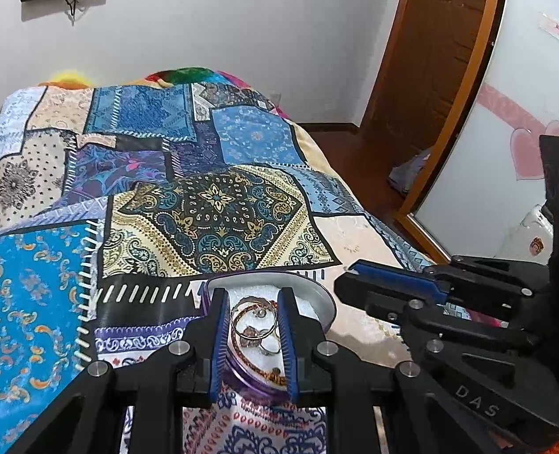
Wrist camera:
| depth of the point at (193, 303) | 7.8 inches. |
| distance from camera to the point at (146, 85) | 22.3 inches. |
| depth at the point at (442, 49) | 49.3 inches. |
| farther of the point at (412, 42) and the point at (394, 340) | The point at (412, 42). |
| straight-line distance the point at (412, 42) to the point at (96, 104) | 76.9 inches. |
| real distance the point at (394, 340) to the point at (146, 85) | 28.8 inches. |
